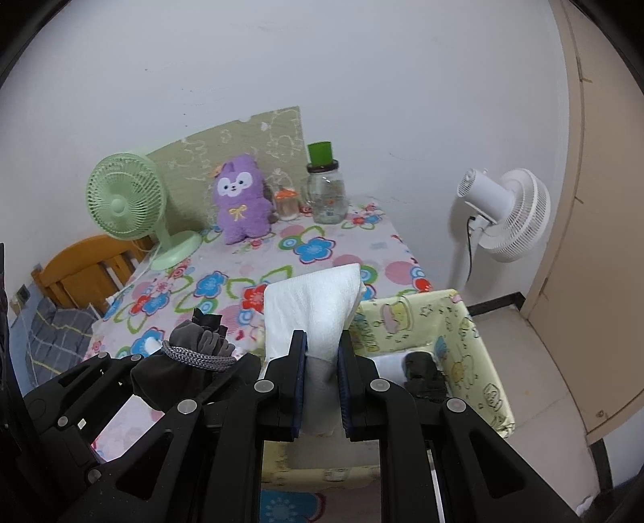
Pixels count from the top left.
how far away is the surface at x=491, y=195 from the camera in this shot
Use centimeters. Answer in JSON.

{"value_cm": 50.7}

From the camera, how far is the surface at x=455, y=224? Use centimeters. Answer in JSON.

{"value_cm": 75.9}

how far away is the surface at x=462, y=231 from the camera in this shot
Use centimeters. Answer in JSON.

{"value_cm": 77.7}

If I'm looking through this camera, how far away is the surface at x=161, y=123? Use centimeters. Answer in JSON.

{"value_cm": 48.1}

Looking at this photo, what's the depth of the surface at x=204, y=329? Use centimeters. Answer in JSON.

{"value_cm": 11.8}

